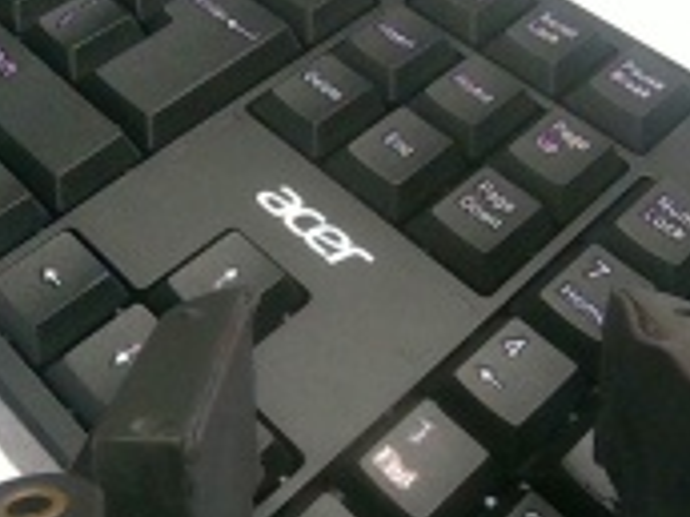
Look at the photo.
Prompt: the depth at pixel x=595, y=298 in millimetres? No need to be exact. Answer in a sentence.
Response: The camera sees pixel x=595, y=298 at a depth of 129 mm.

Prompt: Depth order question: does pixel x=551, y=498 come after pixel x=278, y=242 going away from the camera? Yes or no?
Response: no

Prompt: What's the camera's distance to pixel x=274, y=46 in millimetres? No need to be exact. Answer in a sentence.
Response: The distance between the camera and pixel x=274, y=46 comes out to 164 mm.

